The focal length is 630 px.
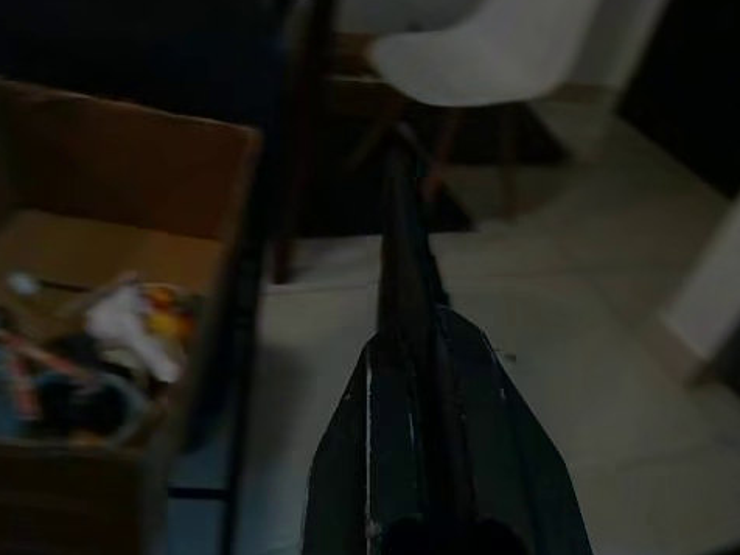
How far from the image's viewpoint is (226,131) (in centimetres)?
69.9

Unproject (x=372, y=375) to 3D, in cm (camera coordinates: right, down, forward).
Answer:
(0.0, 1.3, 8.4)

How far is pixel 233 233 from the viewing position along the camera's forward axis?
22.55 inches

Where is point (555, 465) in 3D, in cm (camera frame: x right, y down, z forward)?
(2.2, 2.2, 7.5)

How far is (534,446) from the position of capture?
2.98 inches

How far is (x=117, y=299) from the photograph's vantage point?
1.921 ft

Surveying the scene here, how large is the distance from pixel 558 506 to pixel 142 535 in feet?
1.37

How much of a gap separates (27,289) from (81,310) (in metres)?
0.07

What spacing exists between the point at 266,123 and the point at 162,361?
12.30 inches

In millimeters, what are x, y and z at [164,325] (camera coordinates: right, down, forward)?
(-188, 44, 580)

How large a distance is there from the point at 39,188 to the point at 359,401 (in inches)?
30.59

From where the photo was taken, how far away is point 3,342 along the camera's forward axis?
58.2cm

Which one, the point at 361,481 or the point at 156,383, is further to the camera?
the point at 156,383

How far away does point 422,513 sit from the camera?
68mm

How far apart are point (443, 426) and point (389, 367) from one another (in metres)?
0.01

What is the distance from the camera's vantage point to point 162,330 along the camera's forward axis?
57.6 cm

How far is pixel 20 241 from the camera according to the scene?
2.340 ft

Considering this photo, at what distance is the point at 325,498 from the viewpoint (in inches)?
2.80

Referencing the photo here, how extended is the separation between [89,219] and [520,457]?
787 millimetres
